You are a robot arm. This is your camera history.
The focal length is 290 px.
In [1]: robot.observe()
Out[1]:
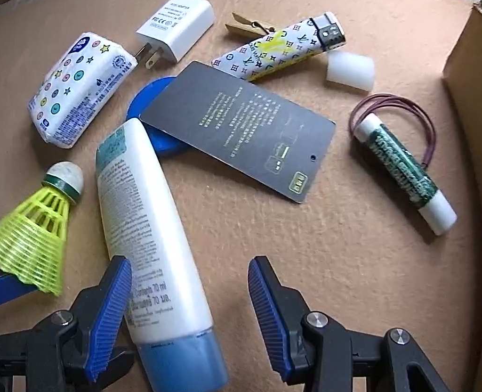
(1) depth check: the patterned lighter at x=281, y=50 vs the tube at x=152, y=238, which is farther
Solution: The patterned lighter is the farther one.
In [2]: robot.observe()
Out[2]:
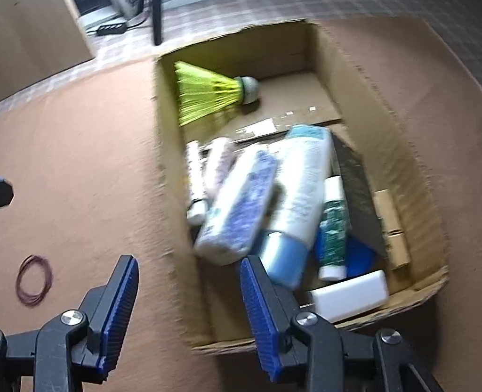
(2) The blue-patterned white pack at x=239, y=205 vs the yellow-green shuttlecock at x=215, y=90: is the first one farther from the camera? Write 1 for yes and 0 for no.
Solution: 0
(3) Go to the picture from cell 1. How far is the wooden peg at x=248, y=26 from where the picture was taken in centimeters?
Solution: That's 16.5 cm.
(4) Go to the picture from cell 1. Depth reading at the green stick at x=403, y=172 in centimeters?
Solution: About 12.5 cm.
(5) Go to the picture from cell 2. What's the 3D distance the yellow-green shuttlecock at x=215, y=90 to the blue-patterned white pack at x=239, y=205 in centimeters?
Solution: My estimate is 13.0 cm.
